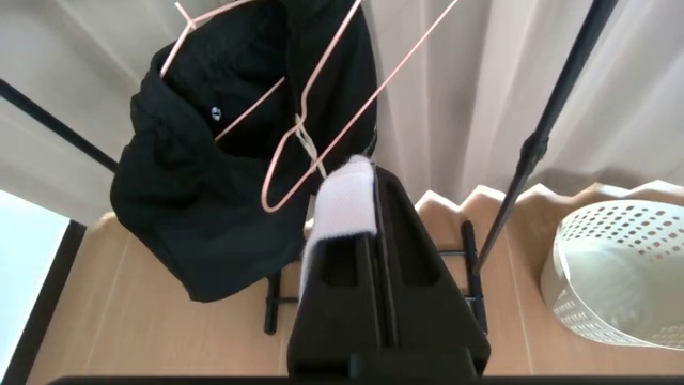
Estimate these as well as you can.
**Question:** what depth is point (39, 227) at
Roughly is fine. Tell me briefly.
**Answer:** Approximately 1490 mm.

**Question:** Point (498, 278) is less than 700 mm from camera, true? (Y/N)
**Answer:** N

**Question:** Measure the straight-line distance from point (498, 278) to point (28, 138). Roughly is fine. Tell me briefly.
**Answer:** Roughly 1655 mm.

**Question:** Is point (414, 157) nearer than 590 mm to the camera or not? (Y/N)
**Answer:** N

